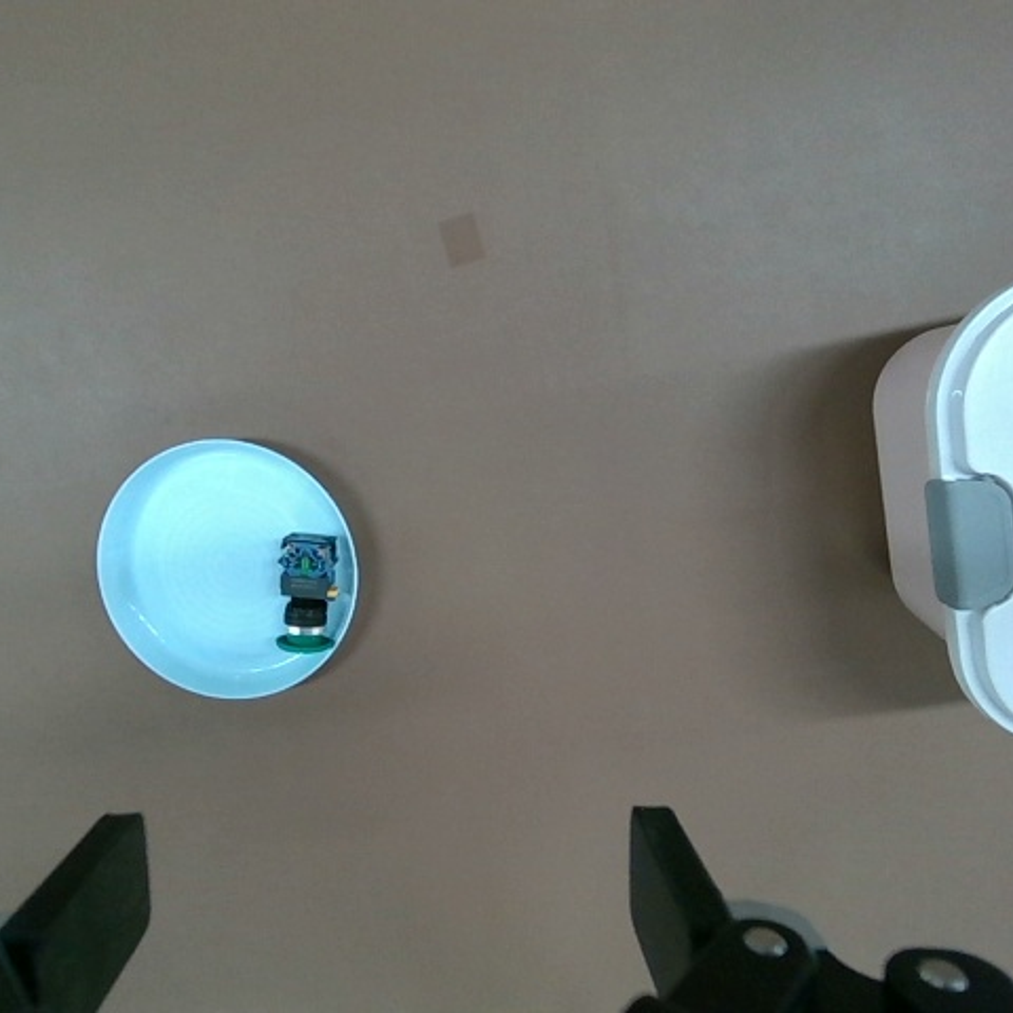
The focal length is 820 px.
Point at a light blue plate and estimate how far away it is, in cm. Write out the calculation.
Position in the image: (197, 522)
Endpoints: (226, 440), (226, 697)
Size in the image = 697 - 440 = 257 px
Actual size: about 18.4 cm
Distance from the camera = focal length * actual size / size in the image = 820 * 18.4 / 257 = 58.7 cm
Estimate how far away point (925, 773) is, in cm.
56.9
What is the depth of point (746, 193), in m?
0.514
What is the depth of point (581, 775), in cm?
58.9
